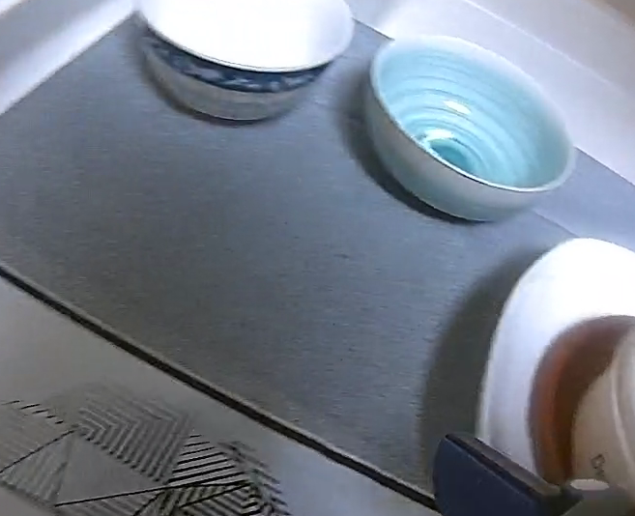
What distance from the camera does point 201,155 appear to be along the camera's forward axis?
366 millimetres

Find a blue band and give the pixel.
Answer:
(235, 76)

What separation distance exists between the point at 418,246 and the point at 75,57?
218mm

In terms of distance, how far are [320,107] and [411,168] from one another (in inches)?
3.42

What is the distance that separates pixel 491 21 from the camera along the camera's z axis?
1.825ft

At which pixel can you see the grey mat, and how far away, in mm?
(227, 254), 333 mm

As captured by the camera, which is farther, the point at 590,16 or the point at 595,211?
the point at 590,16

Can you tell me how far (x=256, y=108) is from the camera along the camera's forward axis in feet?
1.208

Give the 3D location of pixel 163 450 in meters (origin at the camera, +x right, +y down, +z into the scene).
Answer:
(-0.058, 0.074, 0.264)

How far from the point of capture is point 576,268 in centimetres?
35.4

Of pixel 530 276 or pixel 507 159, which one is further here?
pixel 507 159

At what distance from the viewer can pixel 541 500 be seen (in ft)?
0.345

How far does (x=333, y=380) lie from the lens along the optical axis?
12.22 inches

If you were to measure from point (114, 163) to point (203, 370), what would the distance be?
0.121 meters

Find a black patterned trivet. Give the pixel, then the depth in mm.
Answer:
[157,490], 253 mm

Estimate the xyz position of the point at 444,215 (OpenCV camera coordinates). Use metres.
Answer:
(0.070, -0.023, 0.393)

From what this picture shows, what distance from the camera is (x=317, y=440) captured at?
0.953ft

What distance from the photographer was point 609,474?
0.264 meters

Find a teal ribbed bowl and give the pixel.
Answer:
[468, 124]

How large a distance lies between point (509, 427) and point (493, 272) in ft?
0.352

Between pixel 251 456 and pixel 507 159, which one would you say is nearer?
pixel 251 456
